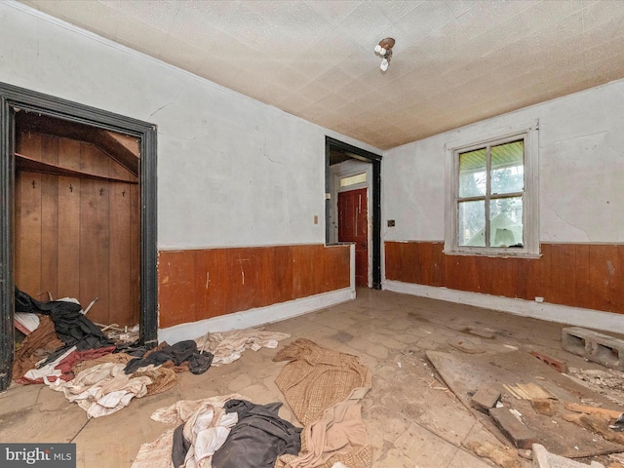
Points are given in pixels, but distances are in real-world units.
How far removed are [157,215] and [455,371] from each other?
9.89 ft

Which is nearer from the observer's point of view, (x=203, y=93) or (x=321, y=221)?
(x=203, y=93)

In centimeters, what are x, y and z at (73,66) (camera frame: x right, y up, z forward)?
(-196, 138, 209)

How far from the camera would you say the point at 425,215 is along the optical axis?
15.3ft

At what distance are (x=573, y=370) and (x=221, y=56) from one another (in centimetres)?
419

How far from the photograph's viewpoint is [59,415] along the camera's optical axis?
160cm

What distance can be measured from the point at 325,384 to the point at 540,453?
1.22m

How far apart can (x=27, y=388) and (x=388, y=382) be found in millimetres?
2693

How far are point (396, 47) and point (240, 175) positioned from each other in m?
2.07

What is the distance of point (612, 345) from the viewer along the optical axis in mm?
2191

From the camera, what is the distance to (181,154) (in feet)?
8.66

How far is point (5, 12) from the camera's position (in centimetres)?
183

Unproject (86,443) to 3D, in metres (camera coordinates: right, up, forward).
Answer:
(-1.24, -1.15, 1.39)

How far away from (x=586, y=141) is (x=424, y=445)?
3973 mm

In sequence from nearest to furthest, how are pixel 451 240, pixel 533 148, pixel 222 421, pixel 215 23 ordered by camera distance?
1. pixel 222 421
2. pixel 215 23
3. pixel 533 148
4. pixel 451 240

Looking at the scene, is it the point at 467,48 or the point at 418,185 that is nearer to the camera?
the point at 467,48

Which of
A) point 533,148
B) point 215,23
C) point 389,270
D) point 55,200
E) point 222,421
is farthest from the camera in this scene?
point 389,270

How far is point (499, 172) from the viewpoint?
3920mm

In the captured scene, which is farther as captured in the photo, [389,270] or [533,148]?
[389,270]

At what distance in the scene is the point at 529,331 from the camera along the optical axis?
298cm

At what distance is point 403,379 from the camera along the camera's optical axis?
2020 millimetres

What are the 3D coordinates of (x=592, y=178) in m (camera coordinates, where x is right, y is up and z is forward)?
(3.41, 0.67, 3.09)

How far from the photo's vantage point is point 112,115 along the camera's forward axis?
2.25 m
